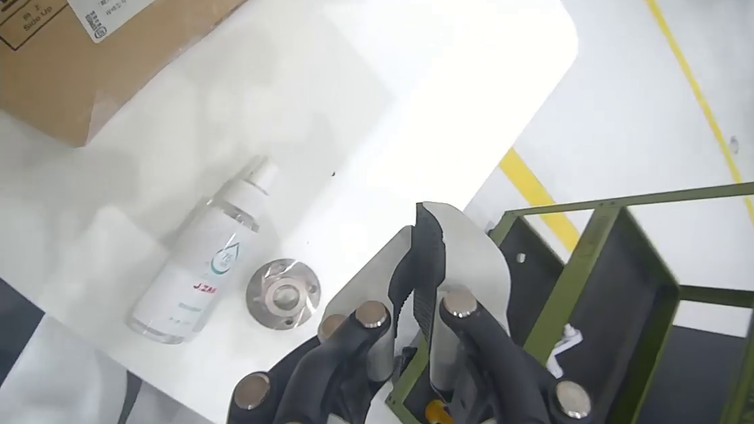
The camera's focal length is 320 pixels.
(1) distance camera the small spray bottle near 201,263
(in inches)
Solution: The depth is 8.3 in.
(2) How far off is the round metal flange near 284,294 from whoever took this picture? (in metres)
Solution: Its depth is about 0.253 m.
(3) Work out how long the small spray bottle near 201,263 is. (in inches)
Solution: That's around 5.6 in.
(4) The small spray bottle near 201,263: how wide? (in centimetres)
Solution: My estimate is 4.0 cm.
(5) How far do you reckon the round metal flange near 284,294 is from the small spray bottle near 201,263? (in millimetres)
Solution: About 63 mm.
